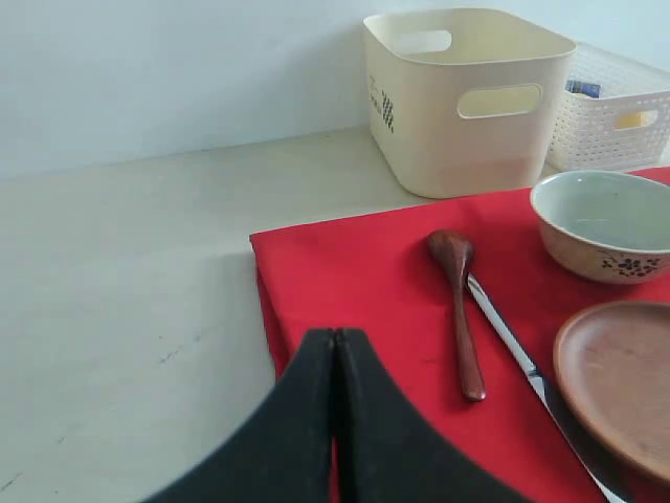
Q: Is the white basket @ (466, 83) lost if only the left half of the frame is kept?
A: yes
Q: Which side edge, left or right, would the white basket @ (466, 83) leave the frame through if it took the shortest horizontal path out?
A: right
